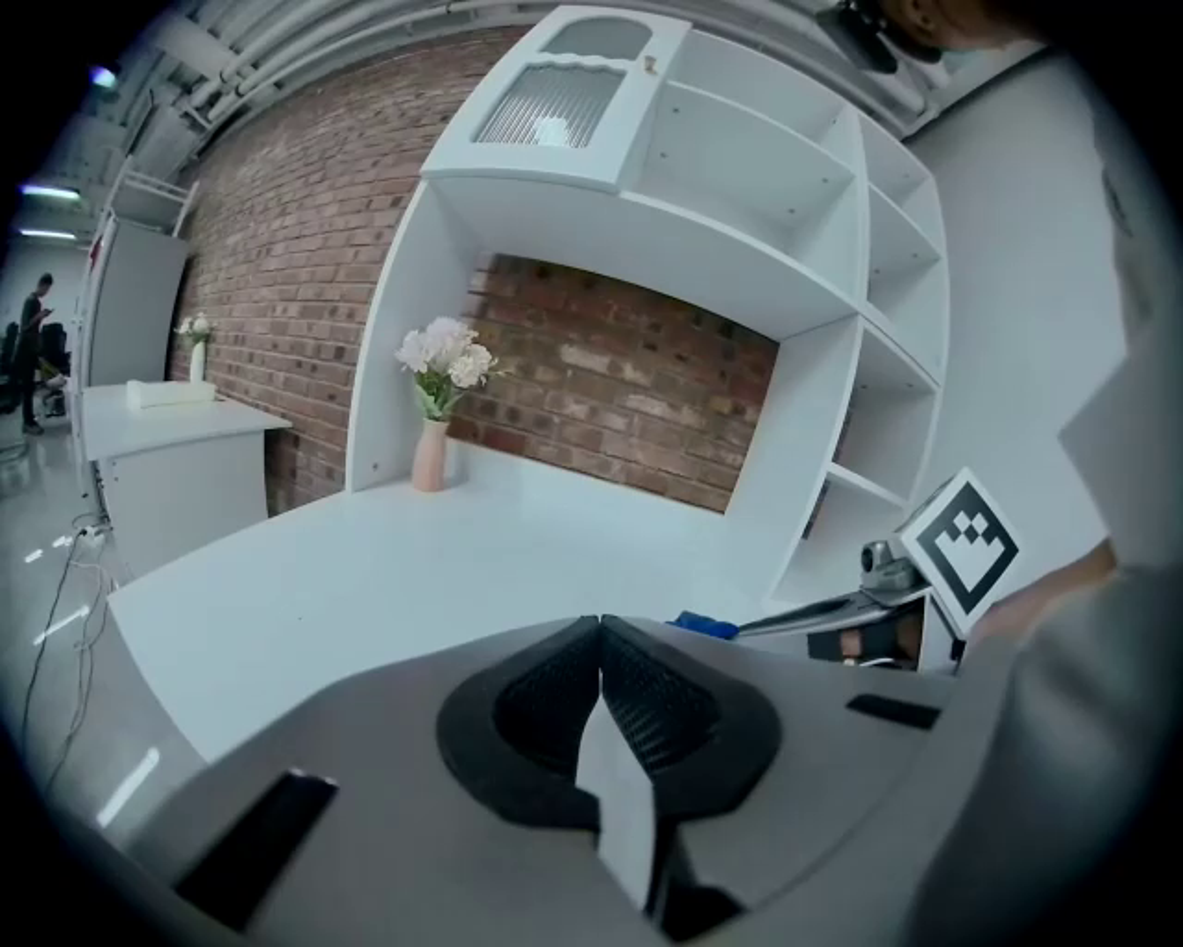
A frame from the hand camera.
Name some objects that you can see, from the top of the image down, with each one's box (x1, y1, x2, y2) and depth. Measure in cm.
white flower bouquet: [396, 316, 495, 422]; 35.6 cm
pink vase: [412, 420, 449, 492]; 45.2 cm

